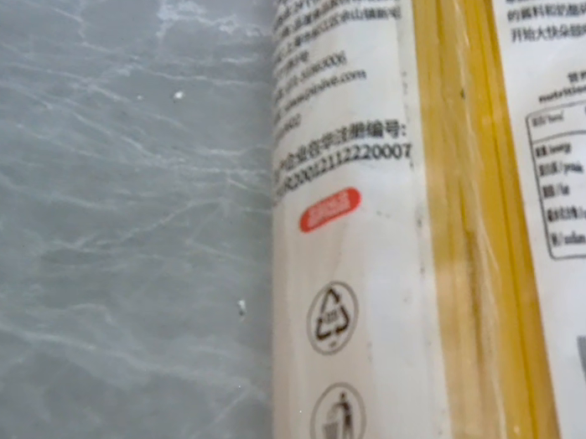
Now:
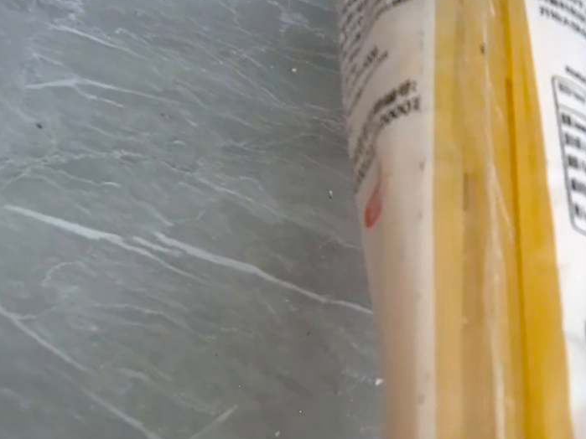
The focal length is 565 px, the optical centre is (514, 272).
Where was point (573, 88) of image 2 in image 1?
moved
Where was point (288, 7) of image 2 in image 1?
out of view
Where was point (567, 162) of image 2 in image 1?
moved
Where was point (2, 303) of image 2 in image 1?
out of view
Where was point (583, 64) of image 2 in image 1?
moved
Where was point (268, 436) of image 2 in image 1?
out of view
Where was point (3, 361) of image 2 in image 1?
out of view
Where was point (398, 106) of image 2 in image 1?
moved
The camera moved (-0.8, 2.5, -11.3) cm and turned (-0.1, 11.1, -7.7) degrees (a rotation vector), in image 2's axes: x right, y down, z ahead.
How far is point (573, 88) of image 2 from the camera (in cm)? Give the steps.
In image 1: it moved, so can't triangulate
Depth by eye ≈ 9.1 cm
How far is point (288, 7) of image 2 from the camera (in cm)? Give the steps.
In image 1: out of view, so can't triangulate
Depth by eye ≈ 23.6 cm
